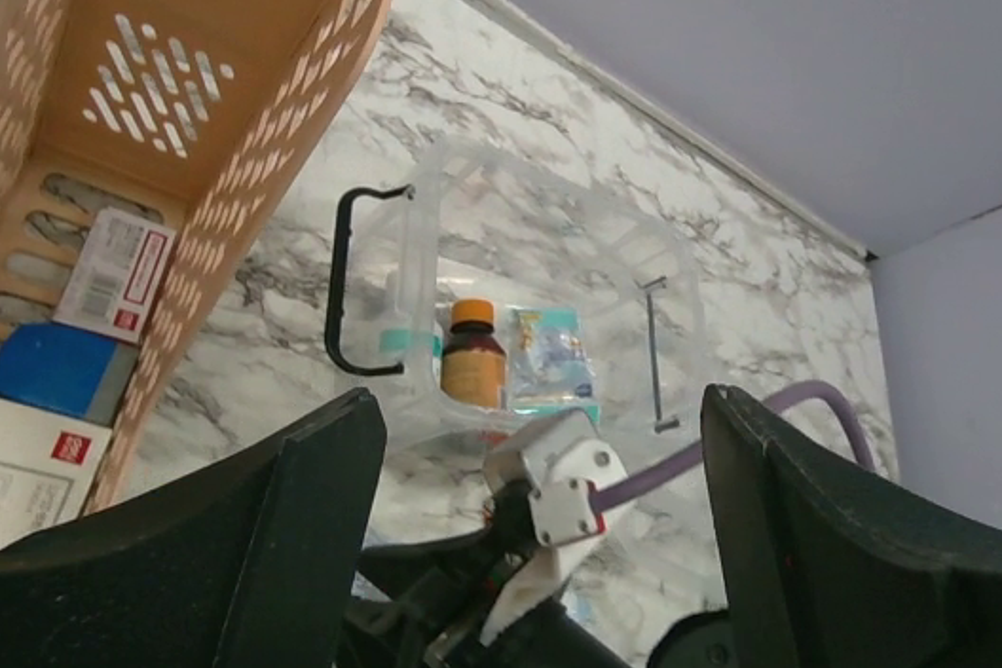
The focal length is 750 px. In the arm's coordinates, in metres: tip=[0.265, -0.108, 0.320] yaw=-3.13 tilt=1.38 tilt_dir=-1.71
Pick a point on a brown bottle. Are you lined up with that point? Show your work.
Brown bottle: at (475, 357)
Spot straight below the gripper: (163, 563)
Error right in the picture ≈ 0.147 m
Error up in the picture ≈ 0.133 m
Picture right, in the arm's axes = (cos(yaw), sin(yaw)) = (cos(-3.13), sin(-3.13)) = (-1.000, -0.012)
Picture up, in the arm's axes = (-sin(yaw), cos(yaw)) = (0.012, -1.000)
Move = error right · picture right + error up · picture up = 0.147 · (-1.000, -0.012) + 0.133 · (0.012, -1.000) = (-0.145, -0.135) m
Target = tip + move = (0.265, -0.108) + (-0.145, -0.135) = (0.120, -0.243) m
Length of the move = √((-0.145)² + (-0.135)²) = 0.198 m
Lined up (within 0.02 m)? 0.198 ≥ 0.02, so no
